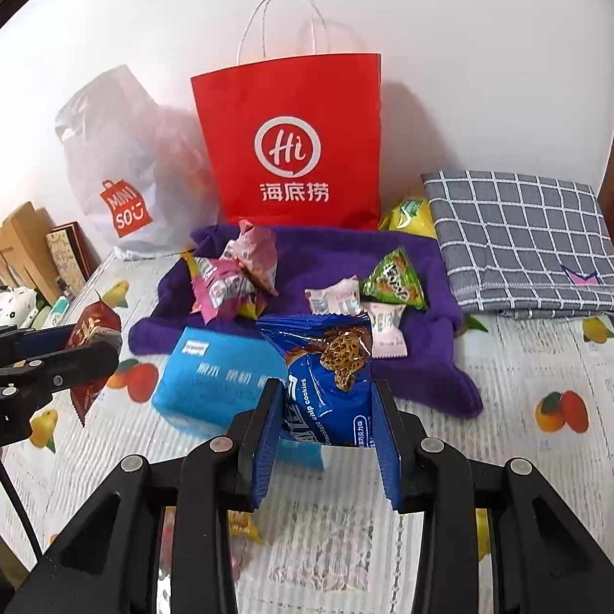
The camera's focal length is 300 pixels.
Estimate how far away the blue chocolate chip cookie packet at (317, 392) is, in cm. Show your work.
True span ≈ 5.3 cm
Edges: (316, 315), (319, 443)
Apparent span = sqrt((319 - 316)^2 + (443 - 315)^2) = 128 px
Depth = focal length * true span / apparent span = 300 * 5.3 / 128 = 12.4 cm
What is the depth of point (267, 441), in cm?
8.6
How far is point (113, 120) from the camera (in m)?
0.257
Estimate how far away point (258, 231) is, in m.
0.324
